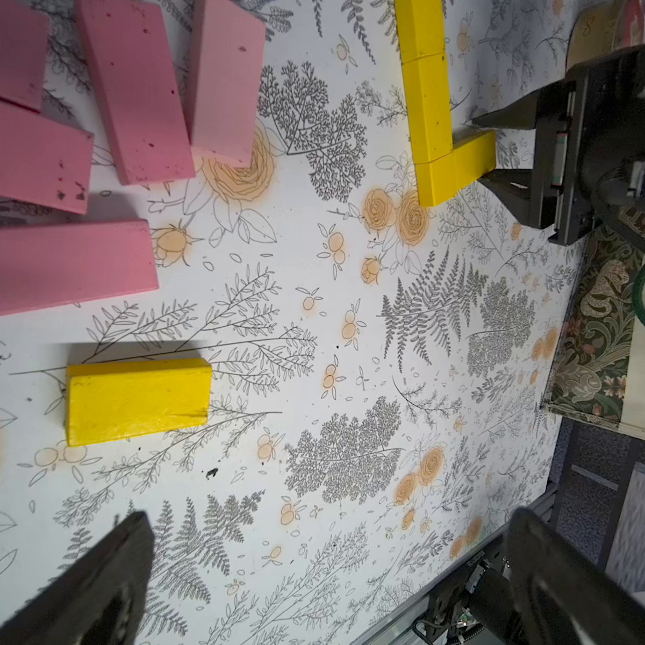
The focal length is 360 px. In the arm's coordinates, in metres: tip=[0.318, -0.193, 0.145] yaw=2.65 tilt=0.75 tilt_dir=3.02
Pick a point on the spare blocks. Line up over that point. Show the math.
Spare blocks: at (55, 269)
Where the gripper would land: (177, 391)
Offset right in the picture: about -0.040 m
Offset up in the picture: about 0.058 m
Picture right, in the arm's axes = (cos(yaw), sin(yaw)) = (cos(2.65), sin(2.65)) = (-0.882, 0.472)
Picture up, in the arm's axes = (-sin(yaw), cos(yaw)) = (-0.472, -0.882)
Move = offset right * picture right + offset up * picture up = -0.040 * (-0.882, 0.472) + 0.058 * (-0.472, -0.882) = (0.008, -0.070) m
Goal = tip + move = (0.318, -0.193) + (0.008, -0.070) = (0.326, -0.263) m
Distance to move = sqrt(0.008^2 + (-0.070)^2) = 0.070 m
Lined up before the move (within 0.02 m)? 0.070 >= 0.02, so no
